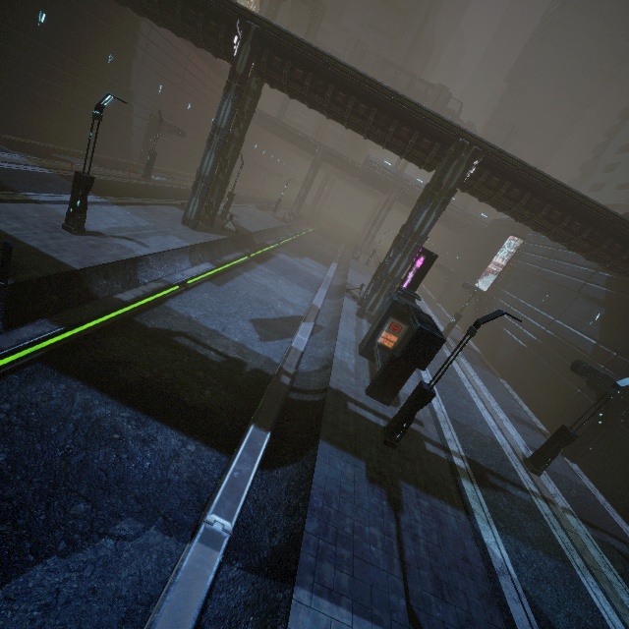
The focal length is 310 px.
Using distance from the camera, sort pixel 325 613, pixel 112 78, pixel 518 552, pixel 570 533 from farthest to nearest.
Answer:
pixel 112 78 > pixel 570 533 > pixel 518 552 > pixel 325 613

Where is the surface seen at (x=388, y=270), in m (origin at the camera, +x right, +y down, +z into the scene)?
(4.83, -2.84, 20.45)

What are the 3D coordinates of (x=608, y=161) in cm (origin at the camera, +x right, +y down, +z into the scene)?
(4580, -2378, 4894)

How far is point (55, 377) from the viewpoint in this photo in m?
8.36

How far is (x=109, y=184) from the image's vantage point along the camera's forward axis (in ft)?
70.7

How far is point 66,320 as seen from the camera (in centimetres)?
928

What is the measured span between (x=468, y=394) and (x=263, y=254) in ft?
65.5

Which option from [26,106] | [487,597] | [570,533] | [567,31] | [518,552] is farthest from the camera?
[567,31]

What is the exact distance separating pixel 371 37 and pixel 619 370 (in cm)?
7322

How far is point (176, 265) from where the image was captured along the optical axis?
17.0 metres

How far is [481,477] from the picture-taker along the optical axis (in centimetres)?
1167

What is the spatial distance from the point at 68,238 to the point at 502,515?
19.0 meters

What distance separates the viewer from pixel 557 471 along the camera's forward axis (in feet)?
49.9

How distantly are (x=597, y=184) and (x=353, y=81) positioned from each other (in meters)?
53.4

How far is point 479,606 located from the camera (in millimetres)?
7094

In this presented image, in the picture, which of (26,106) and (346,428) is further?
(26,106)

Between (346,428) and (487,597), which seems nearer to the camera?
(487,597)

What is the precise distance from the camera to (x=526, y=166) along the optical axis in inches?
663

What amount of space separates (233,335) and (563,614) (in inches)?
535

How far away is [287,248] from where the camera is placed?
35719mm

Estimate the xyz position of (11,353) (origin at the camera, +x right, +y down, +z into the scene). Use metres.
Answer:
(-7.39, 0.95, 7.66)

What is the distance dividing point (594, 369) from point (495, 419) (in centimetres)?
517
